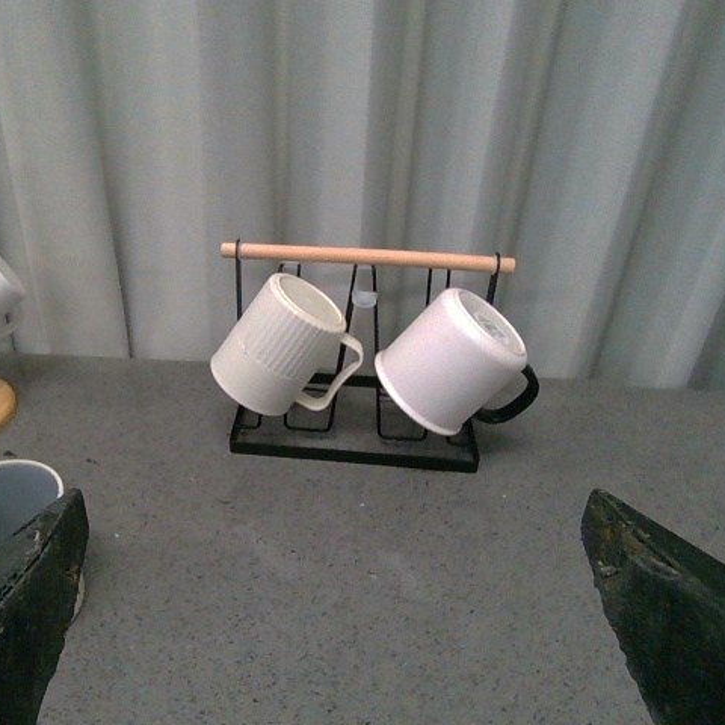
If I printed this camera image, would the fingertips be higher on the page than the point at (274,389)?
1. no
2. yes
1. no
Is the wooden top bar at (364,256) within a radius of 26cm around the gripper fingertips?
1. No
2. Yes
1. No
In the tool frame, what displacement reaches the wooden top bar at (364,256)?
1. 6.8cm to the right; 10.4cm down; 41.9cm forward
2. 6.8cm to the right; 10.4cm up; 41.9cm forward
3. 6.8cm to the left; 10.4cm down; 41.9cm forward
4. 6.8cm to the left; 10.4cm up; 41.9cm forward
1. 6.8cm to the right; 10.4cm down; 41.9cm forward
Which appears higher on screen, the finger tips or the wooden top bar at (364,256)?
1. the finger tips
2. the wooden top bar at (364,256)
2. the wooden top bar at (364,256)
